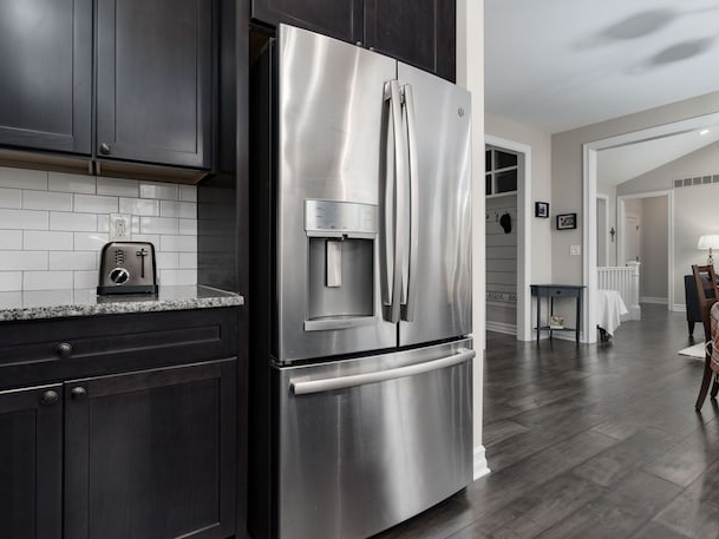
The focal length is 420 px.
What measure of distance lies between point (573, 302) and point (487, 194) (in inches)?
76.5

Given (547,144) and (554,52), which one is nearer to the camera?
(554,52)

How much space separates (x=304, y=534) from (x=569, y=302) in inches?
201

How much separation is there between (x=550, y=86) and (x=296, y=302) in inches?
164

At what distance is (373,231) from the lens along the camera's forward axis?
58.8 inches

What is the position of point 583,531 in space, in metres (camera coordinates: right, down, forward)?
(0.86, 1.01, 1.60)

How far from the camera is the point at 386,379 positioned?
148cm

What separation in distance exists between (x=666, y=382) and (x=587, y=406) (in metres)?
1.11

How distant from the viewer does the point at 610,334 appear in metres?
5.38

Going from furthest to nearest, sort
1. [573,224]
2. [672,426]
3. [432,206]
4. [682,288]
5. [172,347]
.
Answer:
[682,288] > [573,224] > [672,426] > [432,206] > [172,347]

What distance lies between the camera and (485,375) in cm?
376

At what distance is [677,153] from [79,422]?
10.5 m

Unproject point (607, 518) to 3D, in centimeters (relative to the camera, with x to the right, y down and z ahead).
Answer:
(100, 100, 168)

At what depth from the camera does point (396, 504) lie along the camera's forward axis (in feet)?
5.11

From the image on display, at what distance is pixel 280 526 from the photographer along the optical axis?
1.34 m

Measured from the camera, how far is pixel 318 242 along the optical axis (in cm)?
146

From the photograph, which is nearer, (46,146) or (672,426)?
(46,146)

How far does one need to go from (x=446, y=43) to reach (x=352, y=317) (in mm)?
1415

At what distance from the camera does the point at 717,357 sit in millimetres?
2764

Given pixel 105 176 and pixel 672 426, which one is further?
pixel 672 426

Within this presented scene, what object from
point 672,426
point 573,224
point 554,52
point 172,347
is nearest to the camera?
point 172,347

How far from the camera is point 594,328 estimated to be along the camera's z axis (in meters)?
5.27

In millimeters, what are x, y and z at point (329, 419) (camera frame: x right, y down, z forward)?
(-99, 504, 1406)
